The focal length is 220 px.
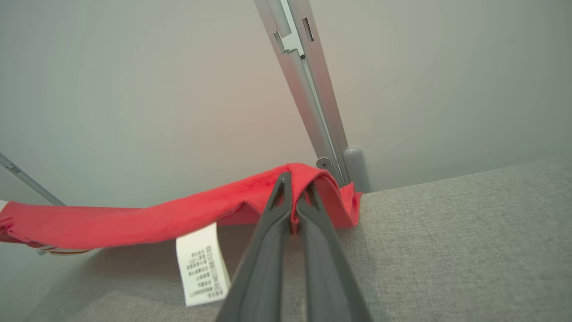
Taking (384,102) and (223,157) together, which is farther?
(223,157)

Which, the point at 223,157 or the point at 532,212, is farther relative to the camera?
the point at 223,157

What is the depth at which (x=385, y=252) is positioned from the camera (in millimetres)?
164

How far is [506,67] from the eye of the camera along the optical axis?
345 mm

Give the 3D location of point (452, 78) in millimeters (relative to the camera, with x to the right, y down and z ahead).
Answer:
(286, -139, 369)

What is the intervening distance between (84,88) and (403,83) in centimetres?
66.8

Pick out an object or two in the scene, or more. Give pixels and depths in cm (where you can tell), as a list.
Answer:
- cloth (134, 223)
- metal rail (308, 89): 41.8 cm
- white care label (201, 264)

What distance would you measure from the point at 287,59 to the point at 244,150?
225 mm

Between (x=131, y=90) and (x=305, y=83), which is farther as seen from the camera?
(x=131, y=90)

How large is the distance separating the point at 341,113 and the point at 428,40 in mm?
180

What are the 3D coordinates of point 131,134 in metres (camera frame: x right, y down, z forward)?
(-0.381, -0.063, 0.536)

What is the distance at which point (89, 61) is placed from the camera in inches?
17.13

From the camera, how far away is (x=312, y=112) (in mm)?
445

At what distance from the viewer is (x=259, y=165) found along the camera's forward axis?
538mm

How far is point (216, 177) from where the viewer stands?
0.585 m

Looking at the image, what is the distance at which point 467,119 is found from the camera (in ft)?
1.331

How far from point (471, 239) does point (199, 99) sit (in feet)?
1.546

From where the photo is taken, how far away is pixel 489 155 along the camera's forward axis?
1.446 ft
